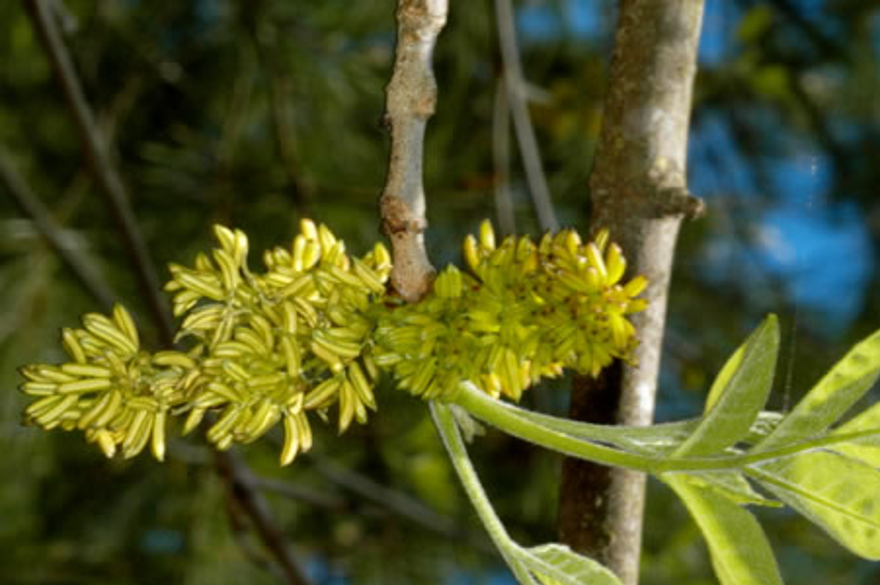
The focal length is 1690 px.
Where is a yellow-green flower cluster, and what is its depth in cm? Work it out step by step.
Location: (338, 338)
Endpoints: (28, 390), (642, 285)
Apparent size = sqrt((642 - 28)^2 + (390 - 285)^2) = 623 px
True size ≈ 10.6 cm
Depth = focal length * true size / apparent size = 1690 * 10.6 / 623 = 28.8 cm
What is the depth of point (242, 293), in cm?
29.0
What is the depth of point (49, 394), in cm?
28.5
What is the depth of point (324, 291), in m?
0.294
